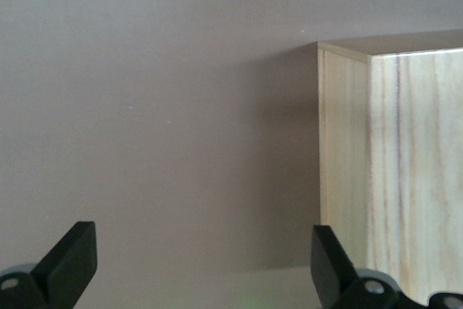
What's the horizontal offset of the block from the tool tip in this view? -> 0.221m right
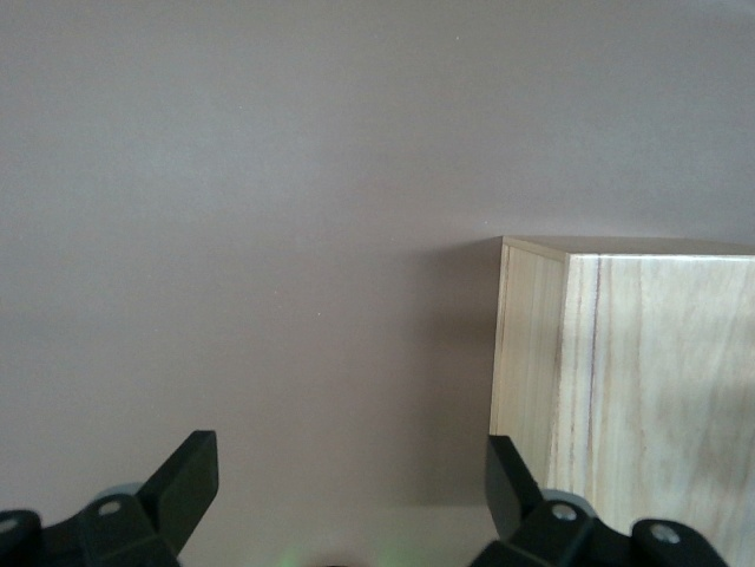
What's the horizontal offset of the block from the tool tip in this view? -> 0.244m right
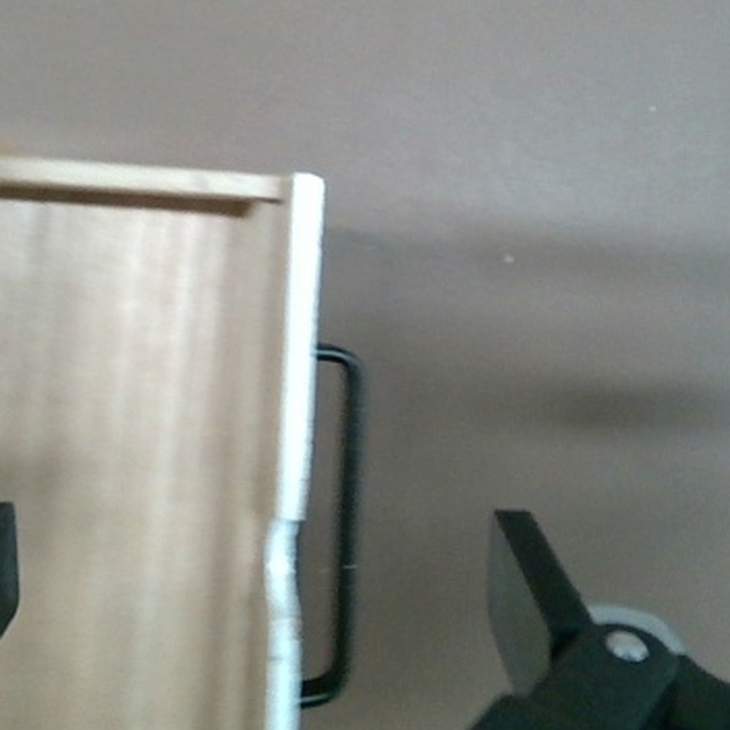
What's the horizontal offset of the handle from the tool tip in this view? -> 0.020m right
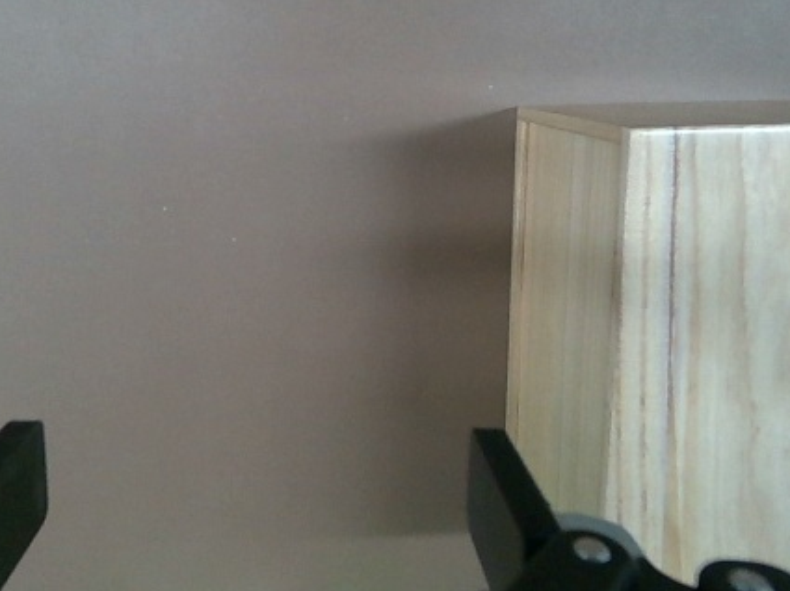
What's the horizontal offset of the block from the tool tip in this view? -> 0.255m right
